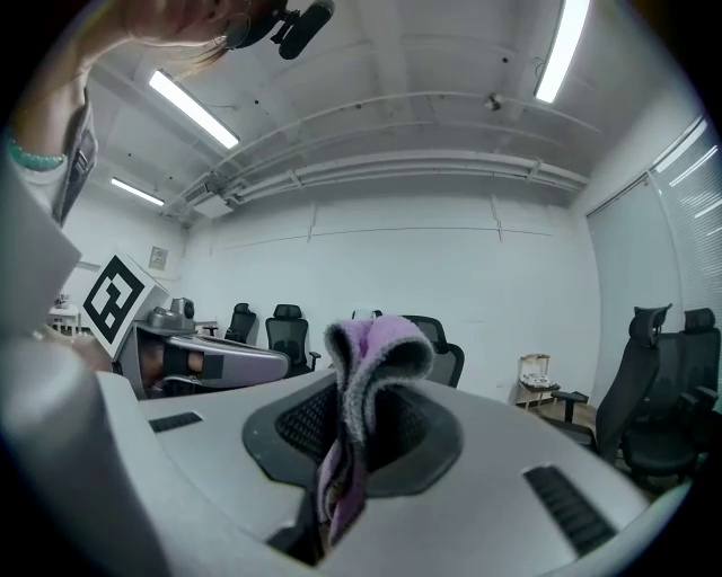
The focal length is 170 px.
### 3.4 feet: is the point at x=304, y=163 farther than that from the camera? (Y/N)
Y

### 10 feet: is the point at x=511, y=210 farther than that from the camera? (Y/N)
N

### 4 feet: is the point at x=221, y=232 farther than that from the camera? (Y/N)
Y

### 4 feet: is the point at x=367, y=197 farther than that from the camera? (Y/N)
Y

### 13 feet: is the point at x=337, y=266 farther than that from the camera? (Y/N)
N

